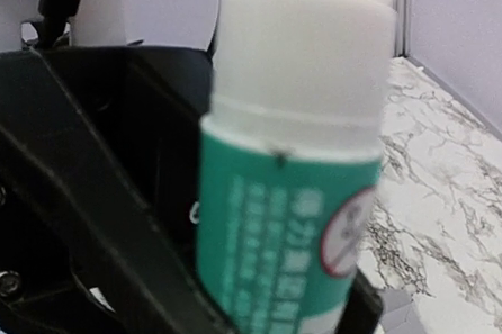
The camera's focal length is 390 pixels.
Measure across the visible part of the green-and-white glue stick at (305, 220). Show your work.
True size ≈ 1.7 cm
Edges: (199, 210), (364, 227)
Apparent size = √((364 - 199)² + (227 - 210)²) = 166 px
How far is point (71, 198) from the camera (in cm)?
4.9
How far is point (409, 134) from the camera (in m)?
0.554
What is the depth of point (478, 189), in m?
0.452
